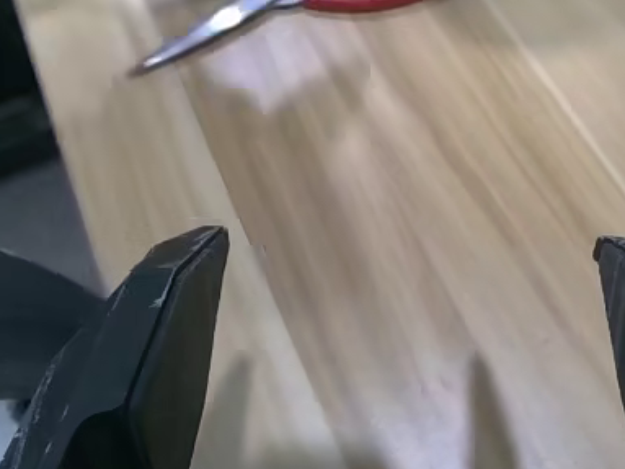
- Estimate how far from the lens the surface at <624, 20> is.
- 10.7 in.
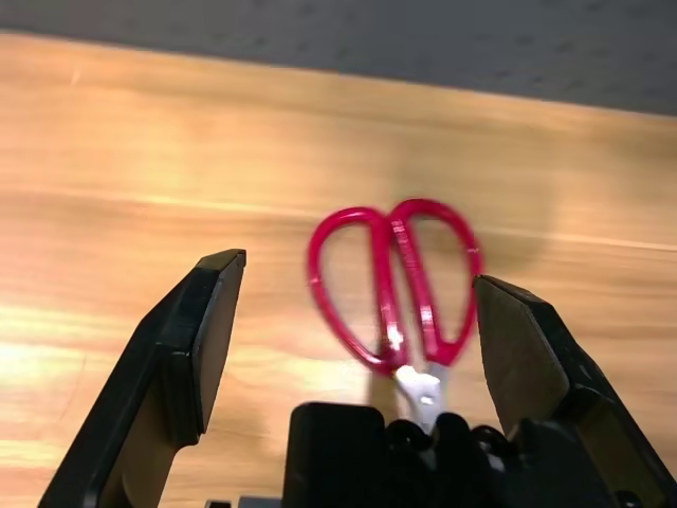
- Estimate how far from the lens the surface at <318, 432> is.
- 2.4 in.
